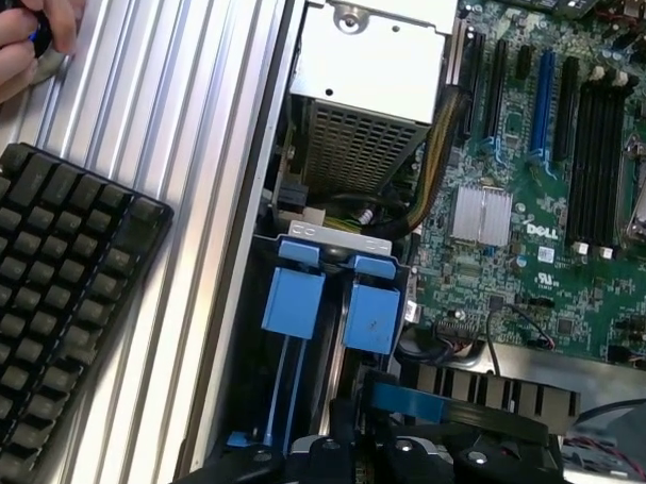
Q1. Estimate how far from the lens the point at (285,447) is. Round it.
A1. Roughly 20cm.

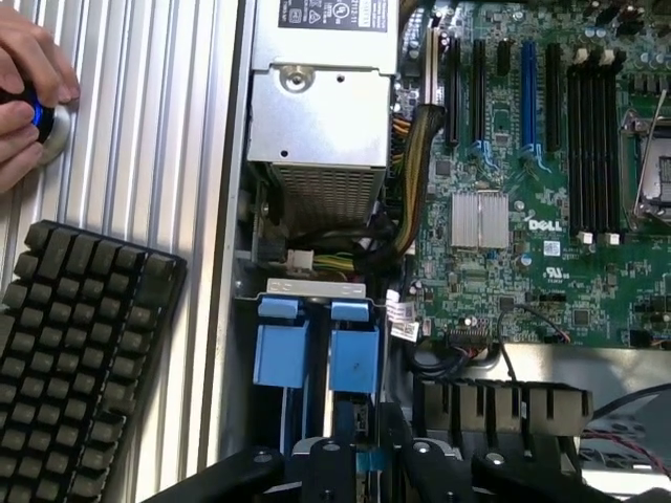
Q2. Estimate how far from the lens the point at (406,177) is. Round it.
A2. Roughly 25cm.

